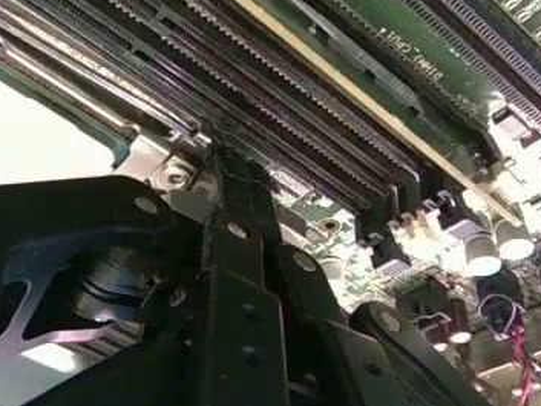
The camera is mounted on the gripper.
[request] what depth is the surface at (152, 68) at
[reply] 5.3 in
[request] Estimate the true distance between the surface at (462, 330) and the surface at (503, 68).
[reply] 3.4 in
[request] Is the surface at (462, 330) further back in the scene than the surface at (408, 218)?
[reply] Yes
